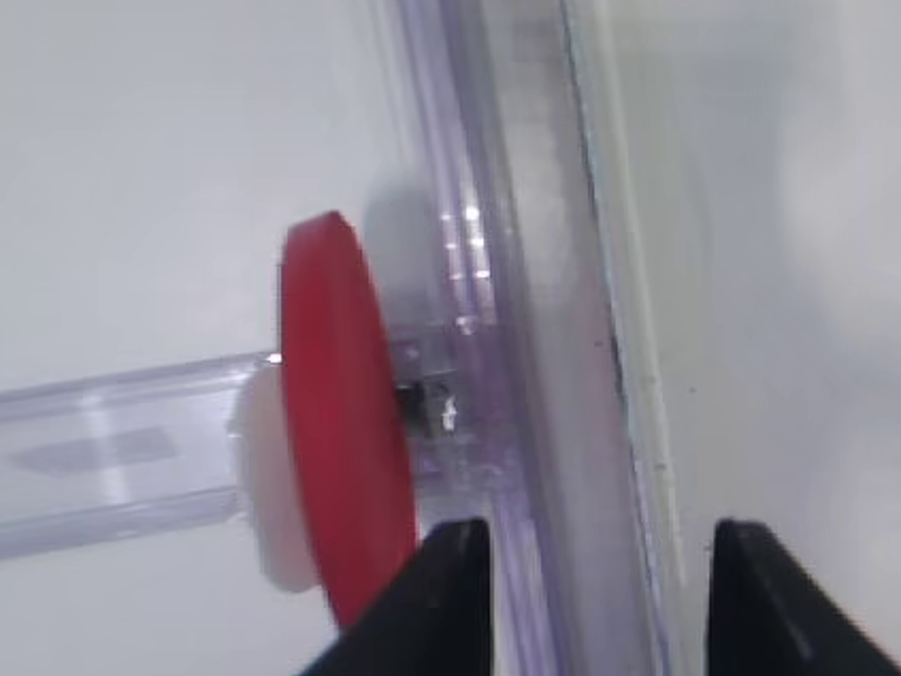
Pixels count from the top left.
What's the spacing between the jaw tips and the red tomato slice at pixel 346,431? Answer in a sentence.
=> The Euclidean distance from the gripper fingertips to the red tomato slice at pixel 346,431 is 4.6 cm.
